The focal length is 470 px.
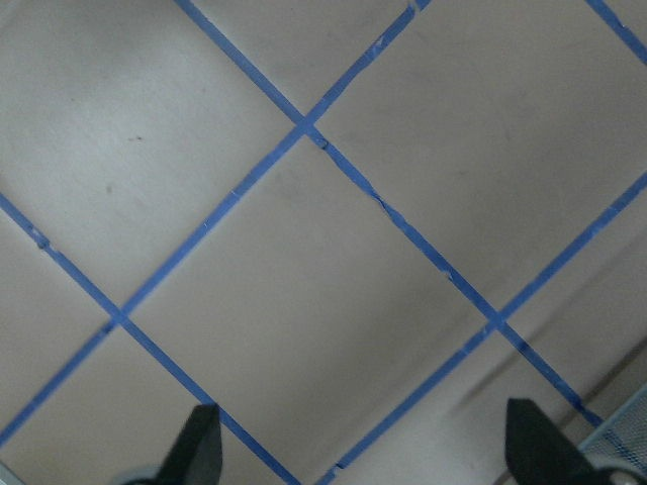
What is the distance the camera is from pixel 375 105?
0.400 m

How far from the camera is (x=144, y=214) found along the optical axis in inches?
16.44

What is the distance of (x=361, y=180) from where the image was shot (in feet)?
1.334

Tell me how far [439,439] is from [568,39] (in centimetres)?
36.3

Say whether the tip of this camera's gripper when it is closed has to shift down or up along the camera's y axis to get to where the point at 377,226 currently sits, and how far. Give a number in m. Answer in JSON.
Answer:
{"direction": "up", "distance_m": 0.071}

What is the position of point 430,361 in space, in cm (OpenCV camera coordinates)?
(9.4, 10.6, 42.2)

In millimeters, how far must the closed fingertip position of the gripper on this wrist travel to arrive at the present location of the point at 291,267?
263

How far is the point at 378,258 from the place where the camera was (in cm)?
41.4

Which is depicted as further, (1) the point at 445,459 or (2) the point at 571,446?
(1) the point at 445,459

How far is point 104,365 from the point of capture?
1.425ft

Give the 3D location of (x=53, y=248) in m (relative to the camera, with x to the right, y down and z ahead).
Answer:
(-0.246, 0.005, 0.424)

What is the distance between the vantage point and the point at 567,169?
0.399 m

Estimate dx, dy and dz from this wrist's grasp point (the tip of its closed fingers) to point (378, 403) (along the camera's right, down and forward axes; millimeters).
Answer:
(36, 89, 268)

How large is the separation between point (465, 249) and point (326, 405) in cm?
18.9

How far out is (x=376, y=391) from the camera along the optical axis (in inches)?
16.81

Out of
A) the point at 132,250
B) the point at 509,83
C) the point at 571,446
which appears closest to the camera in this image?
the point at 571,446

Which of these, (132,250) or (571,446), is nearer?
(571,446)

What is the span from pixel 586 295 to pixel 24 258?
0.503 metres

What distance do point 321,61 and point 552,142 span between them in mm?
207

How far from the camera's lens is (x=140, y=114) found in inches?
16.07

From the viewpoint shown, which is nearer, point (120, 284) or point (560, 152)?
point (560, 152)

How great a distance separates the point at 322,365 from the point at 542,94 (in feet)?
0.986

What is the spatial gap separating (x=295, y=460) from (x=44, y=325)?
10.35 inches

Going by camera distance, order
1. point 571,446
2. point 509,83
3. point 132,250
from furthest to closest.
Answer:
1. point 132,250
2. point 509,83
3. point 571,446

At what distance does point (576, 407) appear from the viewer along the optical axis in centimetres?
42.0

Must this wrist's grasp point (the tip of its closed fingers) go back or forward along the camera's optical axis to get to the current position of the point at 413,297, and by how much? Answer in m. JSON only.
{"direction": "forward", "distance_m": 0.256}

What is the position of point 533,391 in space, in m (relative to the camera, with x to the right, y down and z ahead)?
(0.186, 0.134, 0.421)
